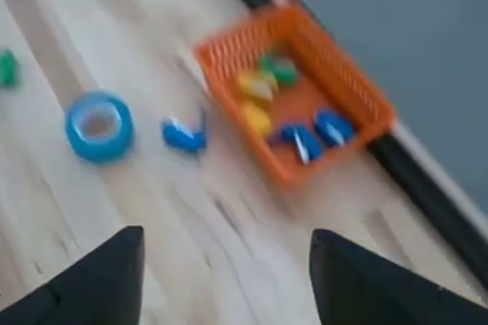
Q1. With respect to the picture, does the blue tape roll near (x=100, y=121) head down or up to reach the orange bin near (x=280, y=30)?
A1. Up

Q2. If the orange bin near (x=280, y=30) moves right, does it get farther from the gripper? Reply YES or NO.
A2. YES

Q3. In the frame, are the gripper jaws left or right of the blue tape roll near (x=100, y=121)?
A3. Right

